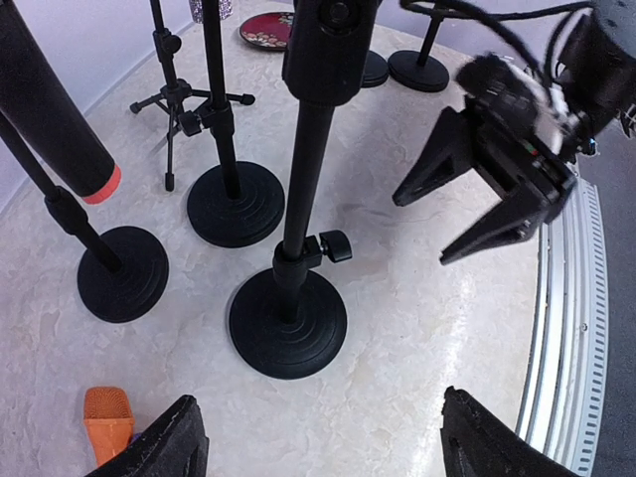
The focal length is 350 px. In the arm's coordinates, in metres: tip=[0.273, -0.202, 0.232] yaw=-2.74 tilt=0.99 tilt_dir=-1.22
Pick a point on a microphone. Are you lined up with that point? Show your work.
Microphone: at (36, 103)
Spot straight below the gripper: (306, 421)
Gap right in the picture ≈ -0.140 m
Gap up in the picture ≈ 0.119 m
Picture right, in the arm's axes = (cos(yaw), sin(yaw)) = (cos(-2.74), sin(-2.74)) = (-0.920, -0.391)
Picture up, in the arm's axes = (-sin(yaw), cos(yaw)) = (0.391, -0.920)
Move = gap right × picture right + gap up × picture up = -0.140 × (-0.920, -0.391) + 0.119 × (0.391, -0.920) = (0.175, -0.055) m
Goal = tip + move = (0.273, -0.202) + (0.175, -0.055) = (0.448, -0.257) m
Distance to move = √(0.175² + (-0.055)²) = 0.183 m
Lined up (within 0.02 m)? 0.183 ≥ 0.02, so no
